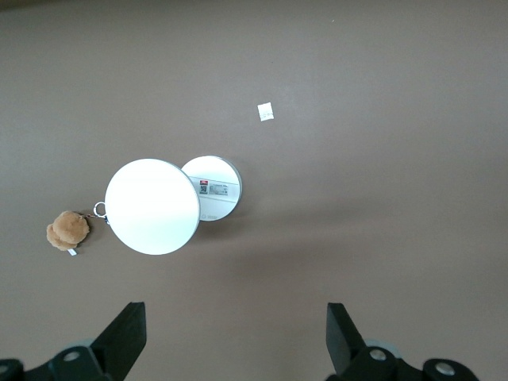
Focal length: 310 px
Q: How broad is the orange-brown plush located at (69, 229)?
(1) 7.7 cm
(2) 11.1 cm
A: (1) 7.7 cm
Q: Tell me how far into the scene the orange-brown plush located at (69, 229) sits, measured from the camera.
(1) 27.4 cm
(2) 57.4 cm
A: (2) 57.4 cm
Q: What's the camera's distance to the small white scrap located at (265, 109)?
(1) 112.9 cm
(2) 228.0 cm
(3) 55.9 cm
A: (3) 55.9 cm
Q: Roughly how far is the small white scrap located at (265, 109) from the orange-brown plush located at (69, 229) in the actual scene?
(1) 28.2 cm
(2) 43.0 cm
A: (2) 43.0 cm
